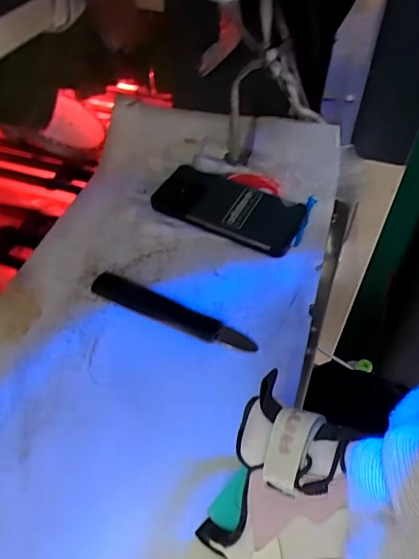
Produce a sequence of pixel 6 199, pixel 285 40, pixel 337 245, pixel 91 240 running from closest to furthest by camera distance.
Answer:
1. pixel 285 40
2. pixel 91 240
3. pixel 337 245
4. pixel 6 199

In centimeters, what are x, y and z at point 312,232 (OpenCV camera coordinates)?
(11.4, -5.2, 49.7)

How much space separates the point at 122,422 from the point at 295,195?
0.304 metres

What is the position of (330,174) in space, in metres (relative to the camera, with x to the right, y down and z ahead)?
(0.133, -0.115, 0.492)

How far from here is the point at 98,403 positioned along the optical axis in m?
0.374

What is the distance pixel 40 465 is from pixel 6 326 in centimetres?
13.9

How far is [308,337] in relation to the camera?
415 millimetres

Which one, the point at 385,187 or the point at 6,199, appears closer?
the point at 385,187

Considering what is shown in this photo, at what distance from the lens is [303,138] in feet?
1.638

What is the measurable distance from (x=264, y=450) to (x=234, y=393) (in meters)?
0.114

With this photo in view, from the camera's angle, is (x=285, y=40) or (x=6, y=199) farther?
(x=6, y=199)

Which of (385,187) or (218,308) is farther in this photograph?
(385,187)

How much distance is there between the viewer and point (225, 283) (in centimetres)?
45.9

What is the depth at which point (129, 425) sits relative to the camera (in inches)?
14.30

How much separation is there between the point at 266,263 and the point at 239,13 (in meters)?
0.231

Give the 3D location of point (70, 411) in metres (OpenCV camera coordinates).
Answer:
(-0.113, 0.108, 0.367)

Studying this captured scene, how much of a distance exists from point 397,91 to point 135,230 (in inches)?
13.49

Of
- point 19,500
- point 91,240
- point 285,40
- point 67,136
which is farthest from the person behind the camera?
point 67,136

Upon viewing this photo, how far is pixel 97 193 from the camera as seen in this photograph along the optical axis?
538 millimetres

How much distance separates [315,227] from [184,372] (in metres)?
0.226

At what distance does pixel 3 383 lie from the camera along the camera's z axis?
1.242 ft

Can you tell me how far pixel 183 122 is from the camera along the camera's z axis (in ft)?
1.872

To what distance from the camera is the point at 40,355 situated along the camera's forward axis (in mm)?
400
